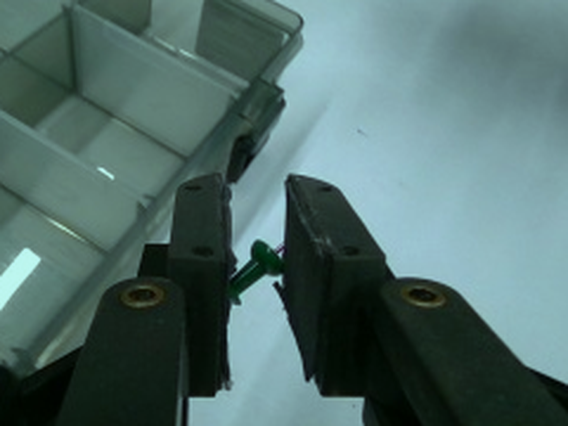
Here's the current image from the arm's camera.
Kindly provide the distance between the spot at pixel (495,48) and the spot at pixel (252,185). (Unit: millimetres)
172mm
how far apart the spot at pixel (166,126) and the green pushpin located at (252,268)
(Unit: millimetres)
101mm
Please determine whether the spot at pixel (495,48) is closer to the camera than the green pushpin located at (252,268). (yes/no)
no
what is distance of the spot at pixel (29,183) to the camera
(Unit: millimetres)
151mm
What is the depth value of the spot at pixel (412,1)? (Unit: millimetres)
290mm
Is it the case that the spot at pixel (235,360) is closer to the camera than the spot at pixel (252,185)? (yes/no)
yes
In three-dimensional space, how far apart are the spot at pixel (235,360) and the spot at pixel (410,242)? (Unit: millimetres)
84mm
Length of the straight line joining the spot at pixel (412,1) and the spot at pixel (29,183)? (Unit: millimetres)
228mm
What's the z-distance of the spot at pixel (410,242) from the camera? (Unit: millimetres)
202mm
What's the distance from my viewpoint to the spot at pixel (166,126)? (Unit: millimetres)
183mm
